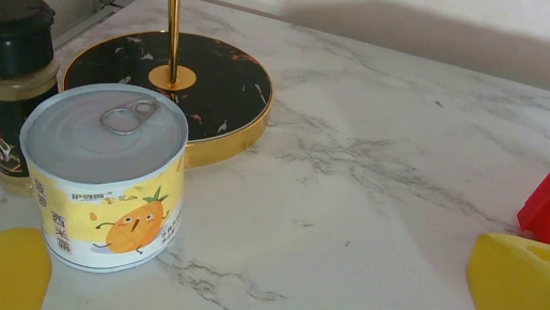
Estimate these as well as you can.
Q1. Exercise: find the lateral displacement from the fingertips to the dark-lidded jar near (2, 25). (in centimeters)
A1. 11.0 centimeters to the left

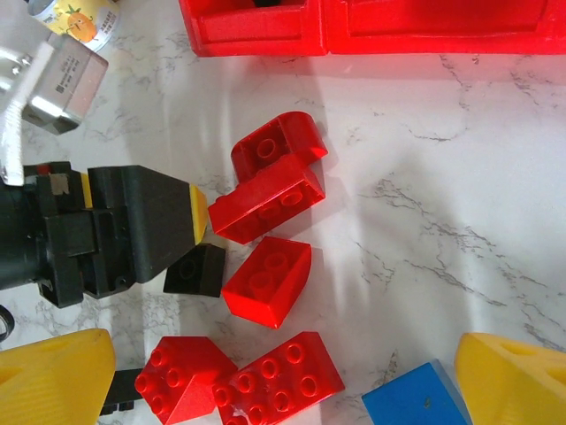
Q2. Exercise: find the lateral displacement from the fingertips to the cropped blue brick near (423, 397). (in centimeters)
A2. 5.2 centimeters to the right

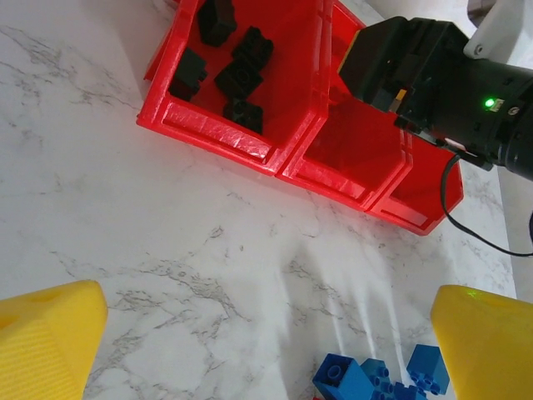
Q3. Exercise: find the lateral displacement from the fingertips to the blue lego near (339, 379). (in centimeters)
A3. 6.2 centimeters to the right

